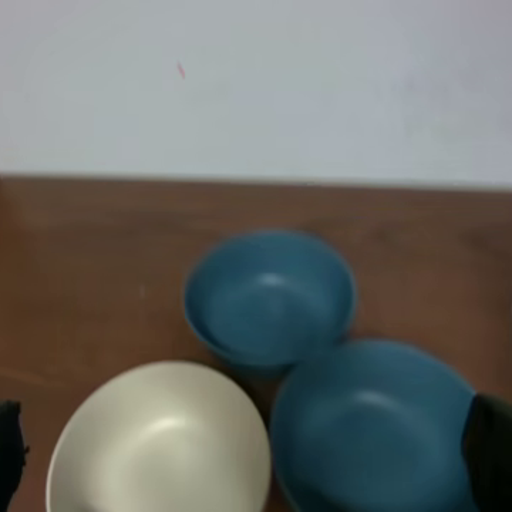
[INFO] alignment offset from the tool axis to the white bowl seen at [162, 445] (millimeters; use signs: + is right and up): -64, -262
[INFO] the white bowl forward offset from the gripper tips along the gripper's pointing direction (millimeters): 226
